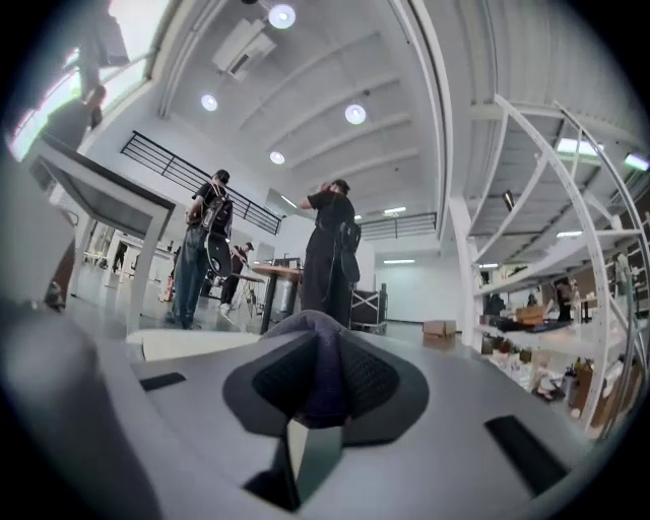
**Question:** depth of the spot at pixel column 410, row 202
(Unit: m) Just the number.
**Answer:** 6.59

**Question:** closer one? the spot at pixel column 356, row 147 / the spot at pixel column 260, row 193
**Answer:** spot at pixel column 356, row 147

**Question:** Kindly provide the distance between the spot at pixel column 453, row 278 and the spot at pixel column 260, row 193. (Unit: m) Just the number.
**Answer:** 8.06

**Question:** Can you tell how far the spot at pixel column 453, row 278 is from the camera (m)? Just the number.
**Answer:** 4.33

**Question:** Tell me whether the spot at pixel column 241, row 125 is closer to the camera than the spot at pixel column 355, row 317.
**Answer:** No

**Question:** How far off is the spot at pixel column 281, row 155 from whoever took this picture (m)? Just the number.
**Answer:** 4.65

